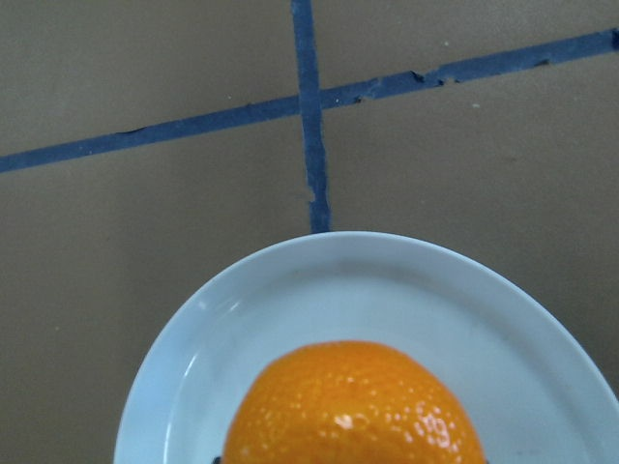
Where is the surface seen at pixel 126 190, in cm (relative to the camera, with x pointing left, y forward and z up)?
(9.4, 22.7, 2.0)

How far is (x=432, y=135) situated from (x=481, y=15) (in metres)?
0.057

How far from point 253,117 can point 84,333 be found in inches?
5.33

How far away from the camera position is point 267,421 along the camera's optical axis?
0.423 feet

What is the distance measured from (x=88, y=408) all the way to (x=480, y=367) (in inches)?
7.04

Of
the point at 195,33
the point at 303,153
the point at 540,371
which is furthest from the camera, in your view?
the point at 195,33

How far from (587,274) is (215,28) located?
20.4cm

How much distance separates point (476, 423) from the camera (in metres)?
0.162

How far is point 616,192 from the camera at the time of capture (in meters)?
0.167

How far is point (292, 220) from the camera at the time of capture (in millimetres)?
200

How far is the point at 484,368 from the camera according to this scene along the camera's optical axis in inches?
6.49

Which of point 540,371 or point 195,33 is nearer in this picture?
point 540,371

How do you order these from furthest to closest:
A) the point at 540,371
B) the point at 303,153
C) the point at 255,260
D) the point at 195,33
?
the point at 195,33 → the point at 303,153 → the point at 255,260 → the point at 540,371

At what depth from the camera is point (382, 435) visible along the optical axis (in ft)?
0.396

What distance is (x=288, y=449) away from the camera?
0.122m

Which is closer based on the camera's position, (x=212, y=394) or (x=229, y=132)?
(x=212, y=394)

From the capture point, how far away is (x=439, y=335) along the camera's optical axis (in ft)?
0.559

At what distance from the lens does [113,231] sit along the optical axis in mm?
225

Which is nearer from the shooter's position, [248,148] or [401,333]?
[401,333]

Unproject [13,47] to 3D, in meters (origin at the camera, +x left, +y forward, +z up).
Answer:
(0.179, 0.267, 0.110)

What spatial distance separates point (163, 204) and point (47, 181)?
7.5 cm

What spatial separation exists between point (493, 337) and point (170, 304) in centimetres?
14.1

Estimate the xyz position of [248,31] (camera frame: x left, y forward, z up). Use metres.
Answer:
(0.031, 0.224, 0.100)
